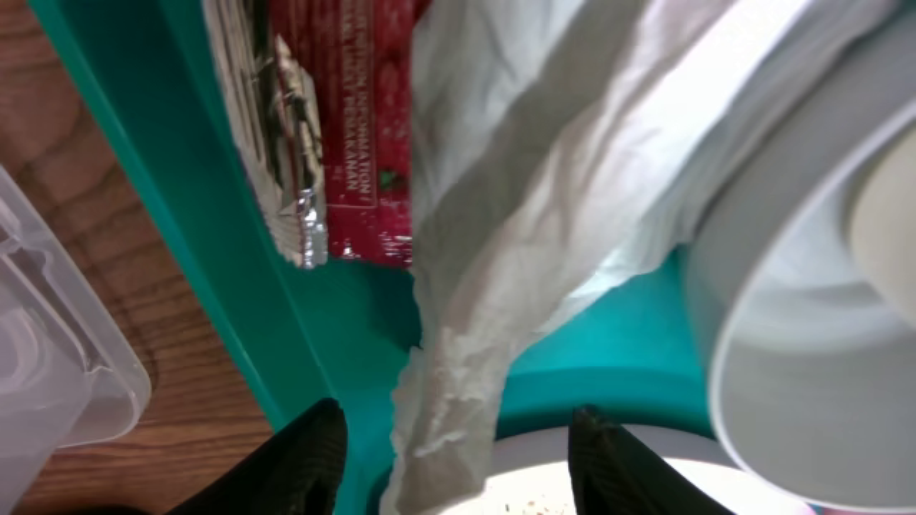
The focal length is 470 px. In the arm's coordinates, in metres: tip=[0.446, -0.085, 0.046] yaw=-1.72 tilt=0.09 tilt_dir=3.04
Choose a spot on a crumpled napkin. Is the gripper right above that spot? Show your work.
Crumpled napkin: at (458, 386)
Where the gripper would land: (455, 423)
Offset right in the picture ≈ 0.000 m
Offset up in the picture ≈ 0.012 m
Picture right, in the arm's axes = (cos(yaw), sin(yaw)) = (cos(-1.72), sin(-1.72)) = (-0.149, -0.989)
Picture up, in the arm's axes = (-sin(yaw), cos(yaw)) = (0.989, -0.149)
Move = offset right × picture right + offset up × picture up = 0.000 × (-0.149, -0.989) + 0.012 × (0.989, -0.149) = (0.012, -0.002) m
New position = tip + move = (0.446, -0.085) + (0.012, -0.002) = (0.458, -0.087) m
Distance to move = √(0.012² + (-0.002)²) = 0.012 m
Lined up (within 0.02 m)? 0.012 < 0.02, so yes
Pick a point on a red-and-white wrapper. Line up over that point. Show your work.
Red-and-white wrapper: at (364, 143)
Where the gripper would land: (455, 423)
Offset right in the picture ≈ -0.017 m
Offset up in the picture ≈ 0.053 m
Picture right, in the arm's axes = (cos(yaw), sin(yaw)) = (cos(-1.72), sin(-1.72)) = (-0.149, -0.989)
Picture up, in the arm's axes = (-sin(yaw), cos(yaw)) = (0.989, -0.149)
Move = offset right × picture right + offset up × picture up = -0.017 × (-0.149, -0.989) + 0.053 × (0.989, -0.149) = (0.055, 0.009) m
New position = tip + move = (0.446, -0.085) + (0.055, 0.009) = (0.501, -0.076) m
Distance to move = √(0.055² + 0.009²) = 0.056 m
Lined up before moving (within 0.02 m)? 0.056 ≥ 0.02, so no
